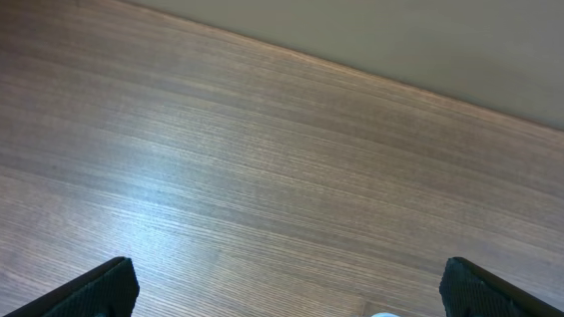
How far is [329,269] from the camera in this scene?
0.351 m

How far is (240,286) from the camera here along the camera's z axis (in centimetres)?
34.3

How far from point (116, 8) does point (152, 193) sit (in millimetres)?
298

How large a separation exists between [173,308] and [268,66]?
318mm

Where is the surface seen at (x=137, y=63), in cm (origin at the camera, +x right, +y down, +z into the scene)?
(-19.7, -13.0, 44.7)

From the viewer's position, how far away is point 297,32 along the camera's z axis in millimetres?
428

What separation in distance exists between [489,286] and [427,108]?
1.308 ft

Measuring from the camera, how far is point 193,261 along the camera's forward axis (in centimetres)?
35.2

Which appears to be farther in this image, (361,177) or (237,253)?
(361,177)

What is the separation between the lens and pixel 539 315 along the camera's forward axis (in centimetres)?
5.9

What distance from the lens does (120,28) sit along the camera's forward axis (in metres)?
0.469

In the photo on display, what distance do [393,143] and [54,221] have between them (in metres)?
0.408

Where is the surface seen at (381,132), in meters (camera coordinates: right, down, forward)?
(0.129, -0.034, 0.415)

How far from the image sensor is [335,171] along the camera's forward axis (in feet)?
1.291

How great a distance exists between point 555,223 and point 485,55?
0.219 meters

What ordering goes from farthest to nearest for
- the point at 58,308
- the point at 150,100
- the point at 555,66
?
the point at 150,100, the point at 555,66, the point at 58,308

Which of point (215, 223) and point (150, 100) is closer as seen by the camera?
point (215, 223)

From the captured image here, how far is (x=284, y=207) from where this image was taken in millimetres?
376

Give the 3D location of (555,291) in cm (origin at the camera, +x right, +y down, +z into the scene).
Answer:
(30.4, 14.8, 34.6)

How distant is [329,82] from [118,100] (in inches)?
11.01

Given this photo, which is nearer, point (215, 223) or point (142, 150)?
point (215, 223)

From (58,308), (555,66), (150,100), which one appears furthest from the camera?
(150,100)

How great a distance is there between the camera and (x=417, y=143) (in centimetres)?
41.0
